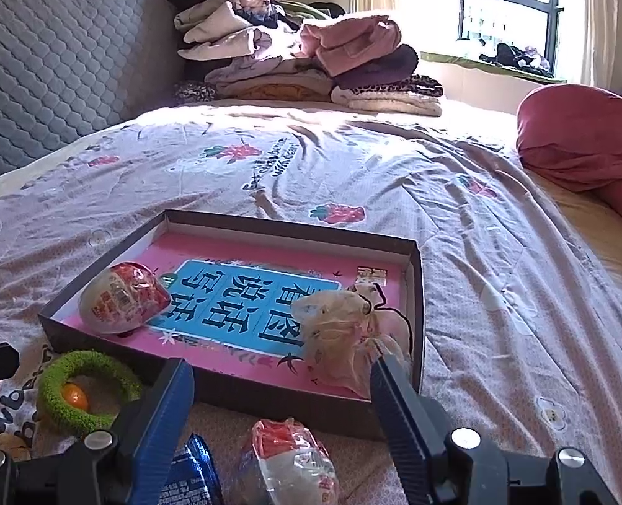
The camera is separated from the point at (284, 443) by 16.6 cm.
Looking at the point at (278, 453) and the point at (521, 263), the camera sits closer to the point at (278, 453).
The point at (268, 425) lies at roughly 18.1 cm from the camera.
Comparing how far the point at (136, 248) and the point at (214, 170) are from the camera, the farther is the point at (214, 170).
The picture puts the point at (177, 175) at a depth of 60.1 cm.
